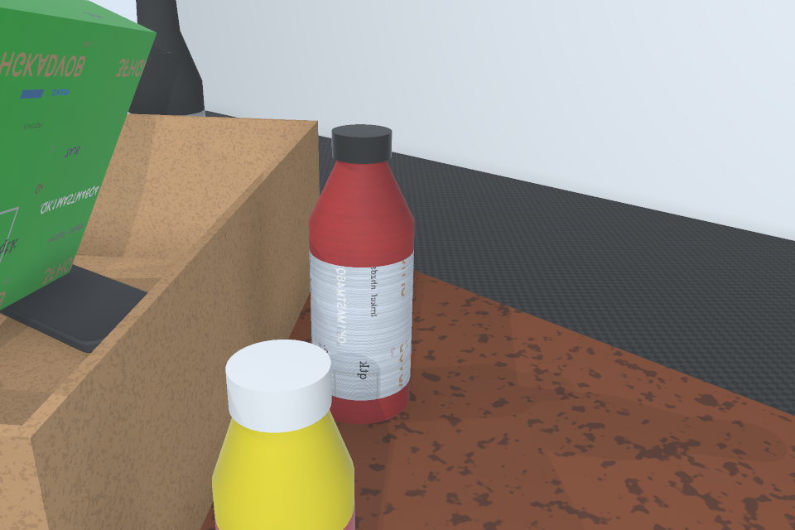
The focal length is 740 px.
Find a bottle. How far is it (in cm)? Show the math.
Location: (363, 277)
Edge pixels: (361, 124), (361, 423)
Apparent size = 423 − 124 = 299 px
Physical size ≈ 15.9 cm
Distance = focal length × physical size / apparent size = 740 × 15.9 / 299 = 39.4 cm
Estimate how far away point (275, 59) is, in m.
4.84
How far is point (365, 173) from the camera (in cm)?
36.3
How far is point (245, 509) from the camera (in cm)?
21.0
